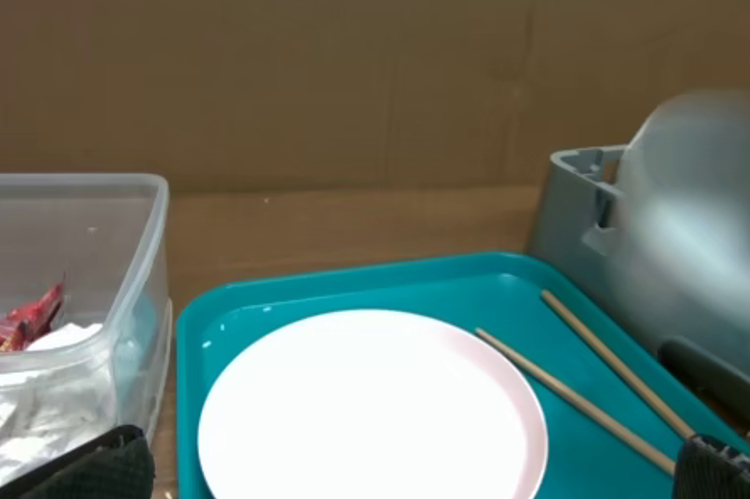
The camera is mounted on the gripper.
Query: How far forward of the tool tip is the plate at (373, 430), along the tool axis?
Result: Roughly 16.8 centimeters.
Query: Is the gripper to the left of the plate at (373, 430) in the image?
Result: No.
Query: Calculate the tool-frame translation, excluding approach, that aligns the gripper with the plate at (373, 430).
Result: Left: 2.5 centimeters, then down: 15.2 centimeters.
